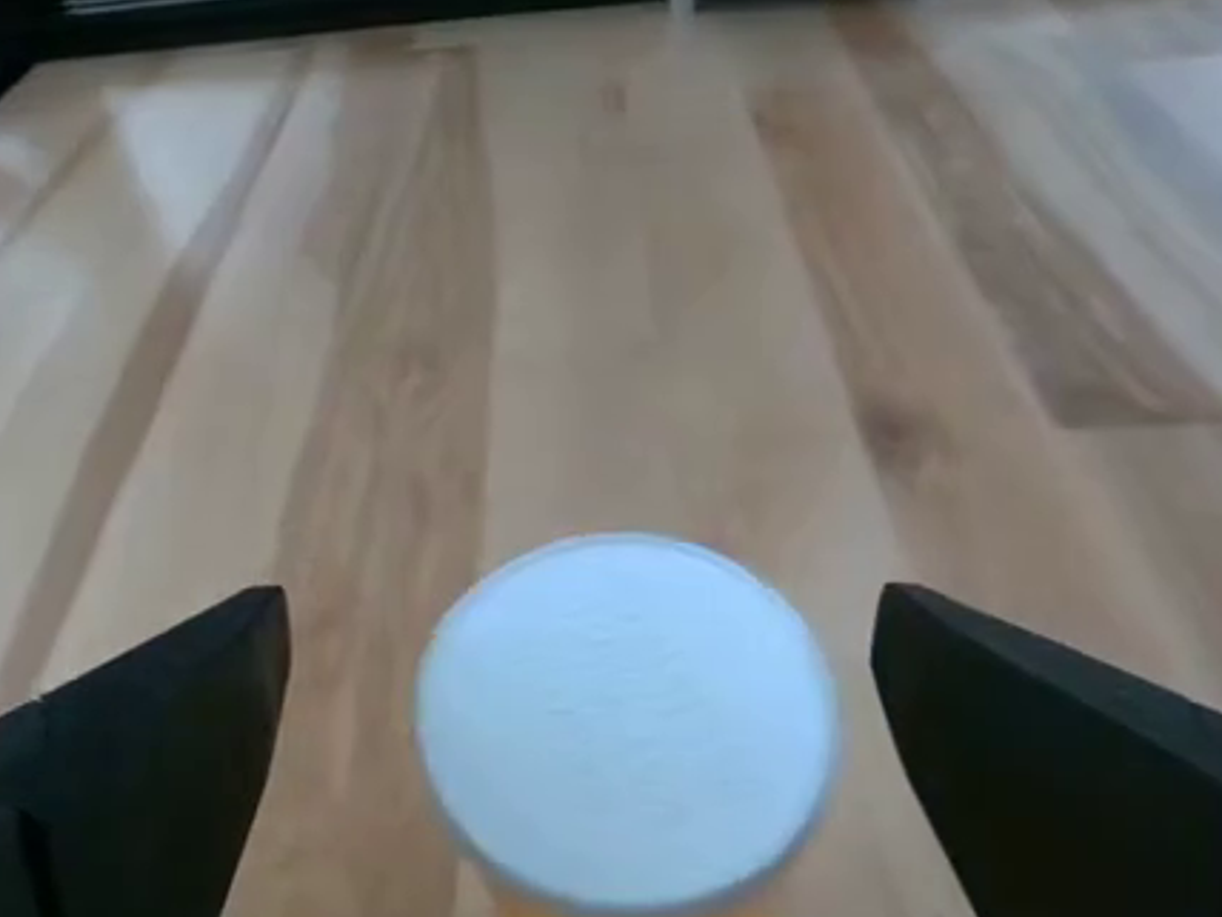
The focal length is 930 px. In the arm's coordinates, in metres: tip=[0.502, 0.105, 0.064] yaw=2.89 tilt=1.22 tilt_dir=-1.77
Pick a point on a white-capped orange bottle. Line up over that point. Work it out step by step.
White-capped orange bottle: pixel (623, 678)
Going straight down, the gripper lands at: (589, 622)
Offset right in the image: about 0.004 m
Offset up in the image: about -0.010 m
Image right, in the arm's axes = (cos(yaw), sin(yaw)) = (cos(2.89), sin(2.89)) = (-0.969, 0.249)
Image up, in the arm's axes = (-sin(yaw), cos(yaw)) = (-0.249, -0.969)
Move = offset right * image right + offset up * image up = 0.004 * (-0.969, 0.249) + (-0.010) * (-0.249, -0.969) = (-0.001, 0.011) m
Target = tip + move = (0.502, 0.105) + (-0.001, 0.011) = (0.501, 0.116) m
Distance to move = sqrt((-0.001)^2 + 0.011^2) = 0.011 m
Already lined up (within 0.02 m)? 0.011 < 0.02, so yes
